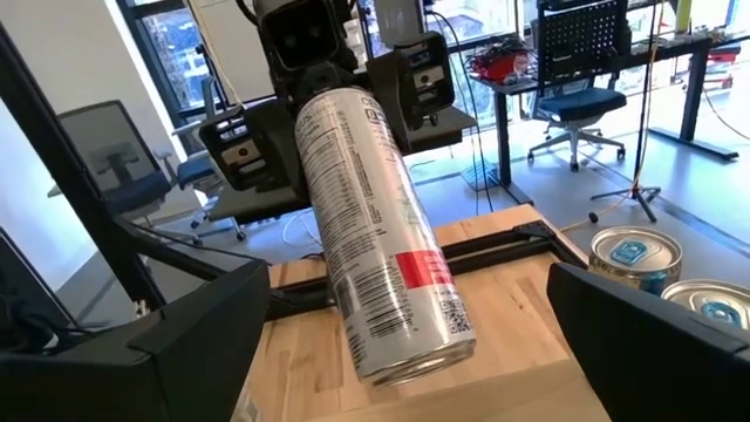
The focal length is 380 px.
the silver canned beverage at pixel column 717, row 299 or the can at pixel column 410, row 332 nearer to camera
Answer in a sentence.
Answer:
From the camera's viewpoint, the closer of the silver canned beverage at pixel column 717, row 299 and the can at pixel column 410, row 332 is the can.
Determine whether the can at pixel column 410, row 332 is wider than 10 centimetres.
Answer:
No
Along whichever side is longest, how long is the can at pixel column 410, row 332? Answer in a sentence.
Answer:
Judging from the image, the can at pixel column 410, row 332 is about 156 millimetres long.
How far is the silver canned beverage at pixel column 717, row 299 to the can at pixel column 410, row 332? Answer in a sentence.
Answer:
The vector from the silver canned beverage at pixel column 717, row 299 to the can at pixel column 410, row 332 has a length of 177 millimetres.
